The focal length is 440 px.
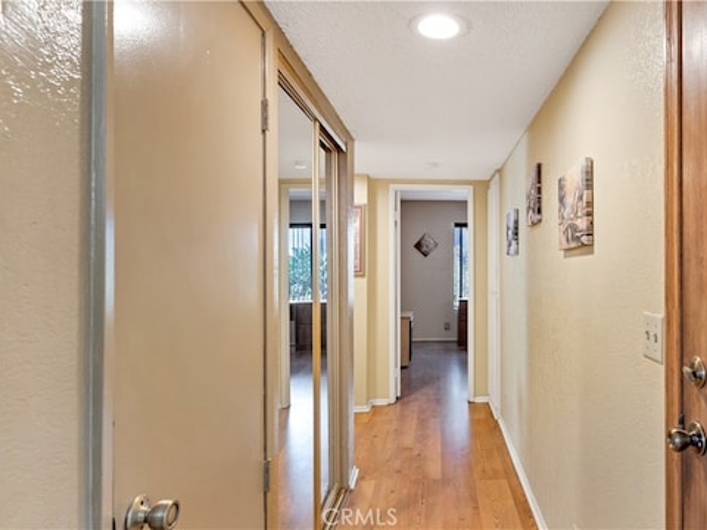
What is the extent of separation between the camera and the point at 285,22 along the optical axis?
5.02ft

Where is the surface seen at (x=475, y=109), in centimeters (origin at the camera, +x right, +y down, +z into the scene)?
(65, -83, 227)

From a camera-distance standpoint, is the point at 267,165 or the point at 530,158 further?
the point at 530,158

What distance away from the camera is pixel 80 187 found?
0.65 m

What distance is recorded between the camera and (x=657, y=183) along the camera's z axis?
1027 millimetres

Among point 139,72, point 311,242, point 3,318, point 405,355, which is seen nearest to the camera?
point 3,318

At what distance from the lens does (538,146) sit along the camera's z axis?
2276 millimetres

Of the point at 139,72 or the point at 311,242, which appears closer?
the point at 139,72

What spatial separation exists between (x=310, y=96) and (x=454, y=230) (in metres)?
5.78

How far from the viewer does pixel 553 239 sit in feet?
6.54

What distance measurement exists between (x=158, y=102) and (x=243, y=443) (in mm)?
895

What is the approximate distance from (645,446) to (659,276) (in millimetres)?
470

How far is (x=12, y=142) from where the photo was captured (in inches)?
21.5

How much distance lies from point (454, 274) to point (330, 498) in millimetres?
5504

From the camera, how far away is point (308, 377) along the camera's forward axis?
214 cm

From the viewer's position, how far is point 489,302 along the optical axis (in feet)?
13.6

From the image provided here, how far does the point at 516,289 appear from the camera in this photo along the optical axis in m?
2.96

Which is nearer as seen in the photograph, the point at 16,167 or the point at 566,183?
the point at 16,167

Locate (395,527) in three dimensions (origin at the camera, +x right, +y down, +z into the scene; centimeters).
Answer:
(23, 137, 226)

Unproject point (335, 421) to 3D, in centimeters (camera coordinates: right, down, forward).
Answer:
(-10, 91, 255)

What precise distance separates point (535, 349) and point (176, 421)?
2.00 meters

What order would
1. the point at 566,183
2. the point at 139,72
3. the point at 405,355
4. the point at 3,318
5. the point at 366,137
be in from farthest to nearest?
the point at 405,355 > the point at 366,137 > the point at 566,183 > the point at 139,72 > the point at 3,318

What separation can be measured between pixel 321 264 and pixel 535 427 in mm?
1503
